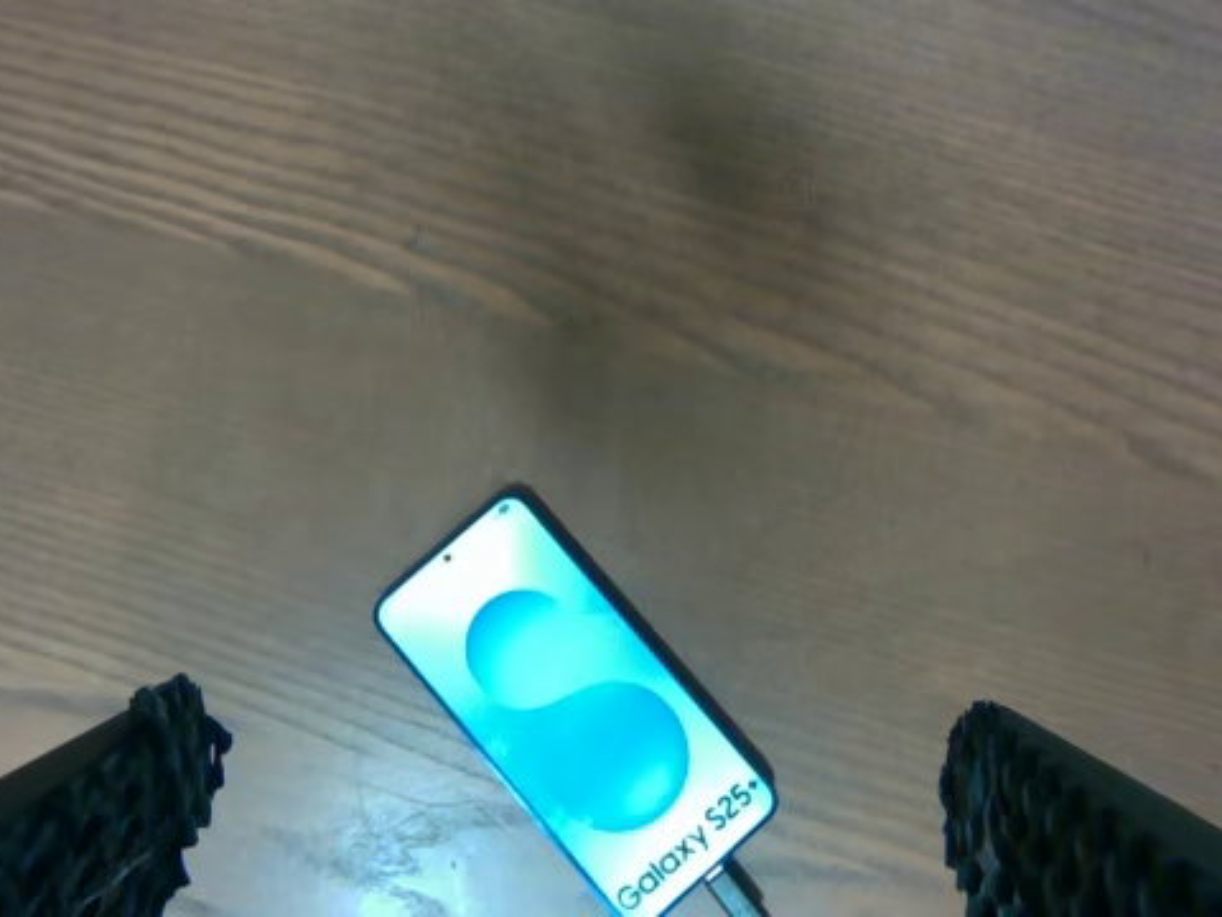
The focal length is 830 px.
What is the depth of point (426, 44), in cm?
35.7
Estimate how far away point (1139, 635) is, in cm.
32.6
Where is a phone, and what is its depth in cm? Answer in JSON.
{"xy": [619, 755], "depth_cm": 30.8}
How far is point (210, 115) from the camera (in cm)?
35.1
